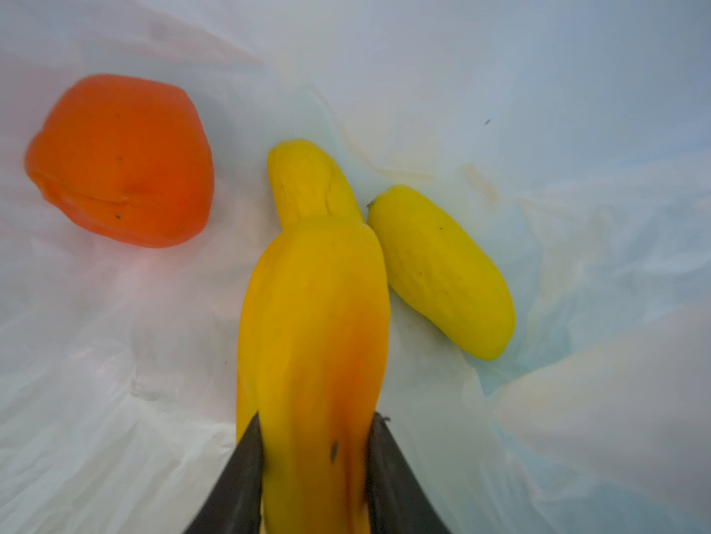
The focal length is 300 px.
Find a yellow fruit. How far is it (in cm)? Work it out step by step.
Position in the image: (447, 279)
Edges: (370, 204), (511, 337)
Span in pixels = √((511 - 370)² + (337 - 204)²) = 194 px
Real span ≈ 11.7 cm
Distance = focal length · real span / span in pixels = 300 · 11.7 / 194 = 18.1 cm
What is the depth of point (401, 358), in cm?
20.2
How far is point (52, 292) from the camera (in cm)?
14.8
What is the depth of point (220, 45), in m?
0.210
